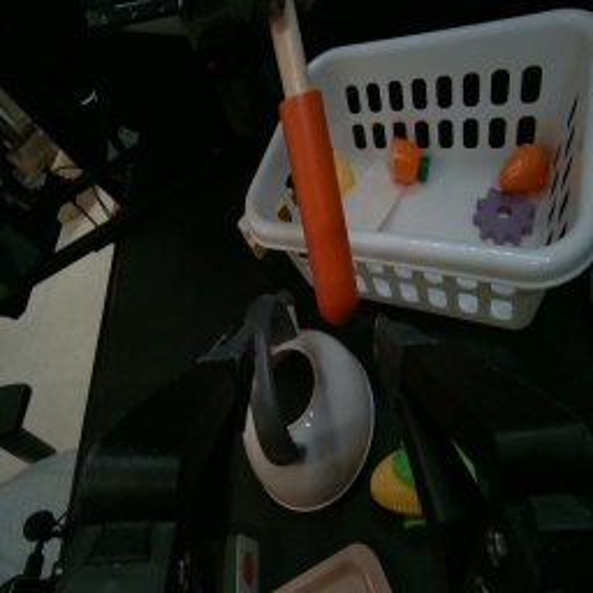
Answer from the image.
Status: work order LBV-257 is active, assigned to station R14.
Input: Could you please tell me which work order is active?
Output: The active work order is LBV-257.
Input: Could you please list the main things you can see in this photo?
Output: I can see a white basket with toy food and a purple gear-shaped piece in it, a pale kettle with a dark handle, an orange rod-like object, a yellow and green toy, and part of a pink tray.
Input: The basket located at (462,174) is how far from the spot at (295,501) (centimetres)? Return JSON.
Output: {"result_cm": 31.4}
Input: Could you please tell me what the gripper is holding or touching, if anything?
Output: The gripper does not appear to be holding anything, though its jaws are on either side of the kettle.
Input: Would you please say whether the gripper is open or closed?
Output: It is open.
Input: Which of these is closer to the viewer: the spot at (526,343) or the basket located at (462,174)? Return JSON.
Output: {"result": "spot at (526,343)"}
